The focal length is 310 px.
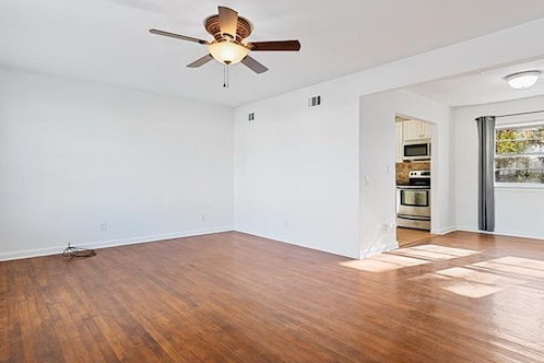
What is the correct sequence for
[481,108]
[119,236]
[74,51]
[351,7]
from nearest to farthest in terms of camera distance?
[351,7] < [74,51] < [119,236] < [481,108]

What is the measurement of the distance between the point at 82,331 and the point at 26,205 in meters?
3.16

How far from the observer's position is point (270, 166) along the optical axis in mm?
6063

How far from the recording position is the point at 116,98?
5430 millimetres

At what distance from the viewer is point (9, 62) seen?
14.2 ft

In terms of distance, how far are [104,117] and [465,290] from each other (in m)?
5.76

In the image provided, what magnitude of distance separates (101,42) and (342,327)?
3.80 meters

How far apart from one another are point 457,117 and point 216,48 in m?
6.17

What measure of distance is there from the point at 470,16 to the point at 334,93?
7.18 feet

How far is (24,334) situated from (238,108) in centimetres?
539

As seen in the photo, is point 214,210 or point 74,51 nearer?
point 74,51

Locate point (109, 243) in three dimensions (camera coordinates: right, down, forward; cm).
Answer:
(-275, 105, 538)

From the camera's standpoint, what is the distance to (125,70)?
4.49m

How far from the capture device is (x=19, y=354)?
2.17 metres

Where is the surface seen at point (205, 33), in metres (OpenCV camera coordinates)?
(-0.67, -1.52, 3.24)

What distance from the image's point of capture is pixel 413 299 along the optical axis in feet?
9.89

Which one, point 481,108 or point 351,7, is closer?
point 351,7

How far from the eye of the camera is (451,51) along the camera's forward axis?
336cm

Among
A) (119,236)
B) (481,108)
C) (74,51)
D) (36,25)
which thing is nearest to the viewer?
(36,25)

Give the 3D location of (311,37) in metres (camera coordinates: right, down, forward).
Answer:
(0.43, -1.52, 3.28)

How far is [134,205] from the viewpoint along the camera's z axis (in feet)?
18.5

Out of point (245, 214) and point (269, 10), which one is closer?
point (269, 10)

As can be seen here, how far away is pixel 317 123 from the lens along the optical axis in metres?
5.09
